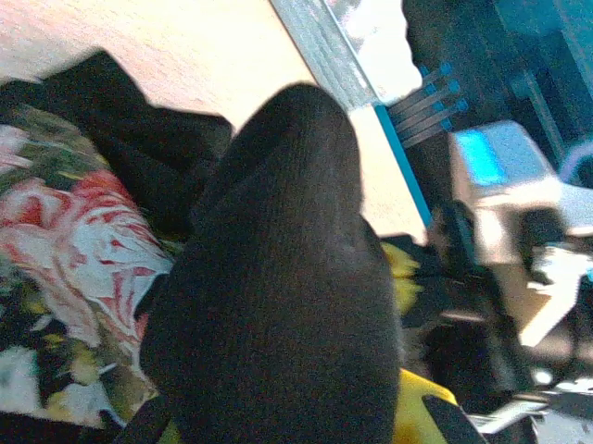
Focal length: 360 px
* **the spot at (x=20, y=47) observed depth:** 297mm
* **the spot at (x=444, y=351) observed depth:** 165mm
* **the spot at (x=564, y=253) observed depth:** 115mm
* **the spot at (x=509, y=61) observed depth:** 589mm
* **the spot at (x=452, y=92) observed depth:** 656mm
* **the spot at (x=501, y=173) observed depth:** 121mm
